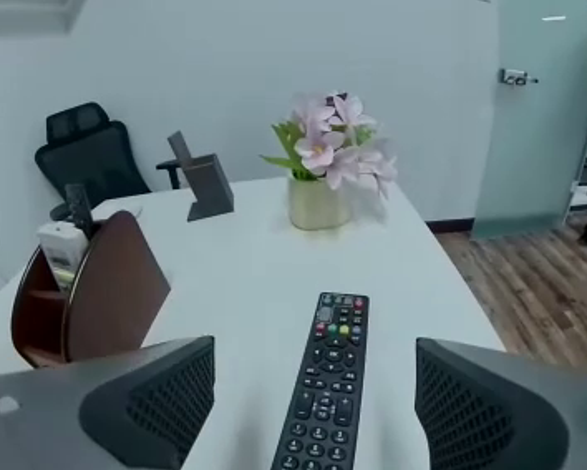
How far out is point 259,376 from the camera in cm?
20.1

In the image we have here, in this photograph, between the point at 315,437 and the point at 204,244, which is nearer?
the point at 315,437

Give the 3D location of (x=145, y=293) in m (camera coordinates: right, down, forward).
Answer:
(-0.165, 0.065, 0.259)

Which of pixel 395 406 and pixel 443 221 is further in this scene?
pixel 443 221

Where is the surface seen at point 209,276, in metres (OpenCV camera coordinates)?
(-0.110, 0.055, 0.322)

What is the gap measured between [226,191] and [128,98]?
1254 millimetres

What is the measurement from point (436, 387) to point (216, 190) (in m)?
0.440

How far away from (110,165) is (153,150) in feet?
0.832

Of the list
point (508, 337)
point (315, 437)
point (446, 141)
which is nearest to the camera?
point (315, 437)

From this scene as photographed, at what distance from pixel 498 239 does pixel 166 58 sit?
7.327ft

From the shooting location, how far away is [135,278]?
0.802 feet

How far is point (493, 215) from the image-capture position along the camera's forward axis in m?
1.300

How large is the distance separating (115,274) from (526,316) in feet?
4.852

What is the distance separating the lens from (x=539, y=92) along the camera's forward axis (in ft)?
2.887

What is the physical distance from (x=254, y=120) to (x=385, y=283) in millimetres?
1154

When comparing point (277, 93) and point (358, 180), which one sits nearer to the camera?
point (358, 180)

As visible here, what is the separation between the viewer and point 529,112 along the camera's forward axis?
951 mm

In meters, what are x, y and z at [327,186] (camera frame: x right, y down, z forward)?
(0.047, -0.067, 0.342)

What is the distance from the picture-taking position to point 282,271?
31.1 cm

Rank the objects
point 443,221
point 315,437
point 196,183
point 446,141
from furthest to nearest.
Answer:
point 443,221
point 446,141
point 196,183
point 315,437

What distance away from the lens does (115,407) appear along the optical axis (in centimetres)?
4.6

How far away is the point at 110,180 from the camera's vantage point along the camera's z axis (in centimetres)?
120.1

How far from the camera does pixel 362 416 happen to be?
0.159 metres
